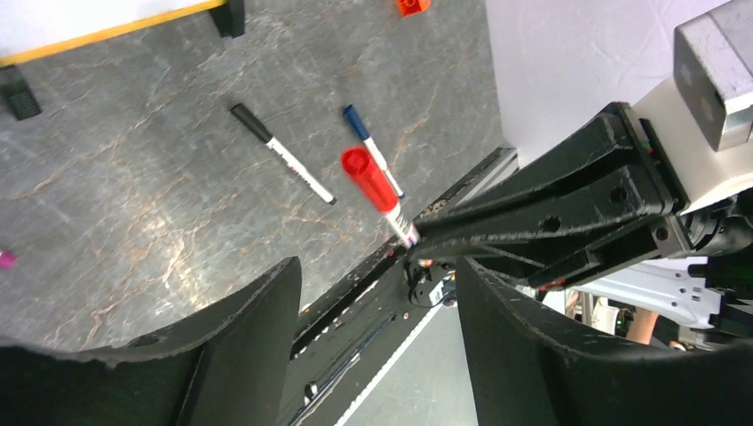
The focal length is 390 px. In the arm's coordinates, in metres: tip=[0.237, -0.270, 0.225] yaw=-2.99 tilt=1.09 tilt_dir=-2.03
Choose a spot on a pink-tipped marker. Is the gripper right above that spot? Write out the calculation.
Pink-tipped marker: pixel (6, 256)
Where the gripper would land: (169, 226)
Gap right in the image ≈ -0.091 m
Gap up in the image ≈ -0.010 m
Image right, in the arm's axes = (cos(yaw), sin(yaw)) = (cos(-2.99), sin(-2.99)) = (-0.989, -0.151)
Image up, in the arm's axes = (-sin(yaw), cos(yaw)) = (0.151, -0.989)
Move = gap right * image right + gap up * image up = -0.091 * (-0.989, -0.151) + (-0.010) * (0.151, -0.989) = (0.088, 0.024) m
New position = tip + move = (0.237, -0.270) + (0.088, 0.024) = (0.325, -0.246) m
Length of the move = sqrt(0.088^2 + 0.024^2) = 0.091 m
Lined up (within 0.02 m)? 0.091 >= 0.02, so no
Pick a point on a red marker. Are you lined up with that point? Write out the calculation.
Red marker: pixel (359, 164)
Where the gripper would land: (169, 226)
Gap right in the image ≈ -0.004 m
Gap up in the image ≈ 0.038 m
Image right, in the arm's axes = (cos(yaw), sin(yaw)) = (cos(-2.99), sin(-2.99)) = (-0.989, -0.151)
Image up, in the arm's axes = (-sin(yaw), cos(yaw)) = (0.151, -0.989)
Move = gap right * image right + gap up * image up = -0.004 * (-0.989, -0.151) + 0.038 * (0.151, -0.989) = (0.010, -0.037) m
New position = tip + move = (0.237, -0.270) + (0.010, -0.037) = (0.247, -0.307) m
Length of the move = sqrt(0.010^2 + (-0.037)^2) = 0.038 m
Lined up (within 0.02 m)? 0.038 >= 0.02, so no
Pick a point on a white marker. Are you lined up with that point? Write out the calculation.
White marker: pixel (244, 115)
Where the gripper would land: (169, 226)
Gap right in the image ≈ 0.058 m
Gap up in the image ≈ 0.091 m
Image right, in the arm's axes = (cos(yaw), sin(yaw)) = (cos(-2.99), sin(-2.99)) = (-0.989, -0.151)
Image up, in the arm's axes = (-sin(yaw), cos(yaw)) = (0.151, -0.989)
Move = gap right * image right + gap up * image up = 0.058 * (-0.989, -0.151) + 0.091 * (0.151, -0.989) = (-0.044, -0.099) m
New position = tip + move = (0.237, -0.270) + (-0.044, -0.099) = (0.193, -0.369) m
Length of the move = sqrt((-0.044)^2 + (-0.099)^2) = 0.108 m
Lined up (within 0.02 m)? 0.108 >= 0.02, so no
